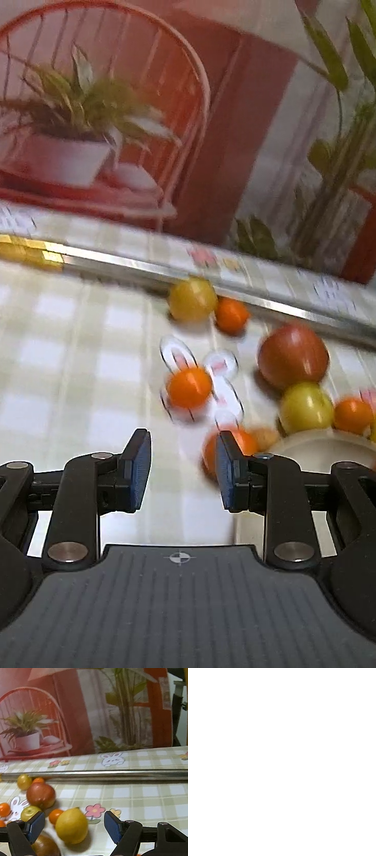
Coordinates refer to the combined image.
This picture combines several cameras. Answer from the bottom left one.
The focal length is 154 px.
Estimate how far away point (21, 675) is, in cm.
56.4
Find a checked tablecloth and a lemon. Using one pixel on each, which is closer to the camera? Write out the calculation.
Checked tablecloth: pixel (142, 799), depth ≈ 29.8 cm
Lemon: pixel (71, 825), depth ≈ 23.2 cm
Compare the depths: 23.2 < 29.8
Closer: lemon
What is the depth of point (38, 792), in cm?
32.5
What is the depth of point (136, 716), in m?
0.59
